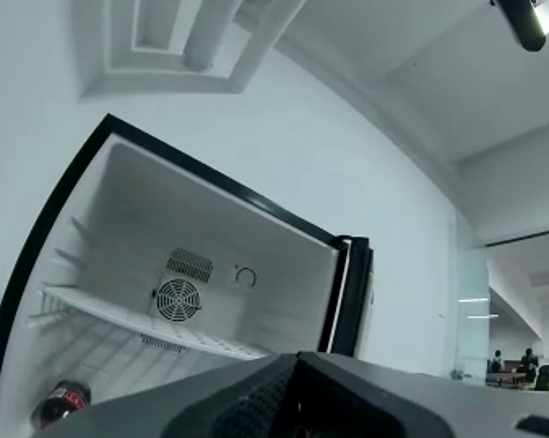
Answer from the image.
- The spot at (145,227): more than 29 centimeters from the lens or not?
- yes
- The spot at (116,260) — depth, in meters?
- Around 0.410 meters.
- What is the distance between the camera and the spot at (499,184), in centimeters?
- Close to 203.2 centimeters.
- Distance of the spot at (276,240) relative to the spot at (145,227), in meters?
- Around 0.258 meters, point to point.
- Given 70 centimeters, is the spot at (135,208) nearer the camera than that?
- yes
